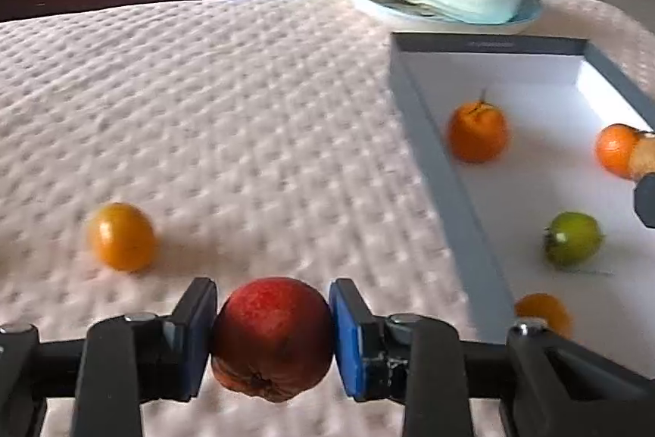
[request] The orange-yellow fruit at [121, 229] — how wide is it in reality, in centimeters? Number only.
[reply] 3.2
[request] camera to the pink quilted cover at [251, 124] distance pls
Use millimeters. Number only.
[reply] 386
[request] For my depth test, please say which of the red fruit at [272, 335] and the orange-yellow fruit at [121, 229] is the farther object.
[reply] orange-yellow fruit
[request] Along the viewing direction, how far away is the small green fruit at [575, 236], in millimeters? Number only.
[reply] 255
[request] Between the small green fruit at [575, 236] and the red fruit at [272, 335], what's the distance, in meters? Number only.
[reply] 0.197
